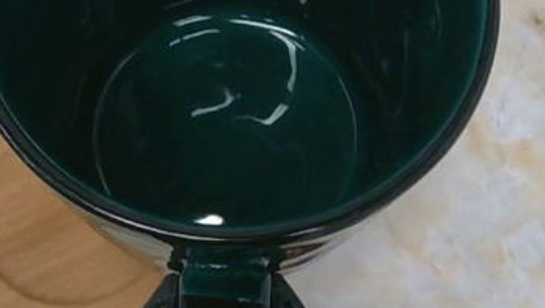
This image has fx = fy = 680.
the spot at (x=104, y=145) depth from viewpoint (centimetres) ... 16.0
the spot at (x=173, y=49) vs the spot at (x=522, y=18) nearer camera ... spot at (x=173, y=49)
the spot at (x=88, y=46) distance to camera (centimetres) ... 15.2
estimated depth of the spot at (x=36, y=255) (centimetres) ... 22.7
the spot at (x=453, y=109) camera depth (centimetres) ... 11.2
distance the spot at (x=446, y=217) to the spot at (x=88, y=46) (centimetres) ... 14.5
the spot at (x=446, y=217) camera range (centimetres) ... 24.3
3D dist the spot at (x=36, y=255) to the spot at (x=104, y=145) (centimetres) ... 8.6
